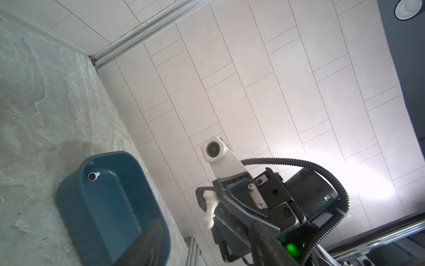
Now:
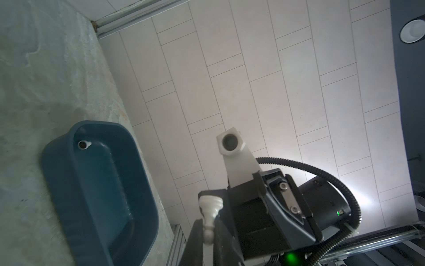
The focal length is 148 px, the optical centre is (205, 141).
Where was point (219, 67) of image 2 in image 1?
[213, 78]
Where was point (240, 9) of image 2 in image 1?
[226, 21]
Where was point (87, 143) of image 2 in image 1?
[96, 174]
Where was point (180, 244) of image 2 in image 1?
[195, 256]
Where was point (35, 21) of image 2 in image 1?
[40, 71]
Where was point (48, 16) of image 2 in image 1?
[51, 63]
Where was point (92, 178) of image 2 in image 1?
[103, 206]
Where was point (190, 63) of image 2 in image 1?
[185, 79]
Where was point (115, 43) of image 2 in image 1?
[113, 72]
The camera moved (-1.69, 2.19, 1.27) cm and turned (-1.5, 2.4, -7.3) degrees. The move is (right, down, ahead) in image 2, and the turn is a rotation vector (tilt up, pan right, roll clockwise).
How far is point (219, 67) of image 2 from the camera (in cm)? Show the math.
Same point in image 1: (213, 78)
Lens distortion: small, but non-square pixels can throw off triangulation
Depth ~ 53.9 cm
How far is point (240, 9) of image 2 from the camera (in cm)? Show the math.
Same point in image 1: (226, 21)
Lens distortion: small, but non-square pixels can throw off triangulation
Depth ~ 50.7 cm
